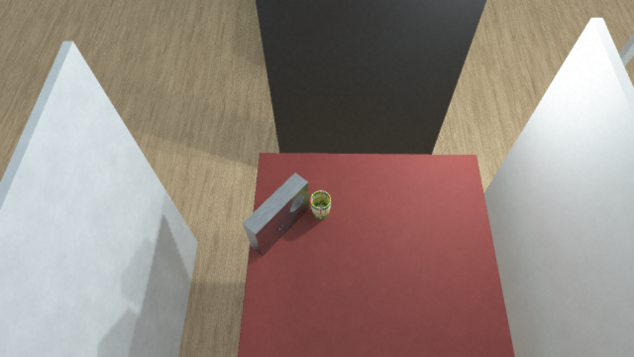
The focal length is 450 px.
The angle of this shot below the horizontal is 59°.
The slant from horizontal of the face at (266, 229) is 89°.
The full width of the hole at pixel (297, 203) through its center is 50 millimetres.
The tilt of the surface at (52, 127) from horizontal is 90°.
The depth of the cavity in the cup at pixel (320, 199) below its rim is 63 millimetres.
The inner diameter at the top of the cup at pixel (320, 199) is 46 millimetres.
